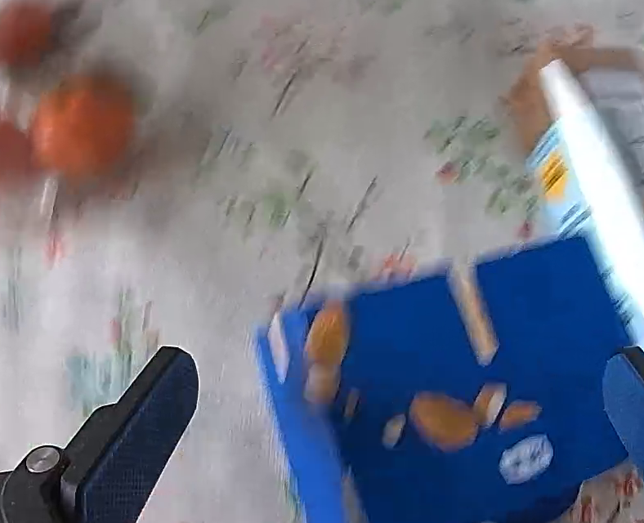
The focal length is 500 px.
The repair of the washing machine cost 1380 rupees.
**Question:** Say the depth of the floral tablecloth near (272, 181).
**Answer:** Around 16.9 cm.

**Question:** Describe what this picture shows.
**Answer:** A blue box with pictures of nuts on it lies between two gripper fingers on a floral cloth, with blurry orange-red round items at the upper left and another package at the right.

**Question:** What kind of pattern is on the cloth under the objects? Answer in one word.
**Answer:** Floral

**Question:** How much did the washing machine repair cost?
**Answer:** 1380 rupees

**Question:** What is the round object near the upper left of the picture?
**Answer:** It is a round orange-red item that looks like a fruit.

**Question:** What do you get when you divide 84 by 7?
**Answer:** Dividing 84 by 7 gives 12.

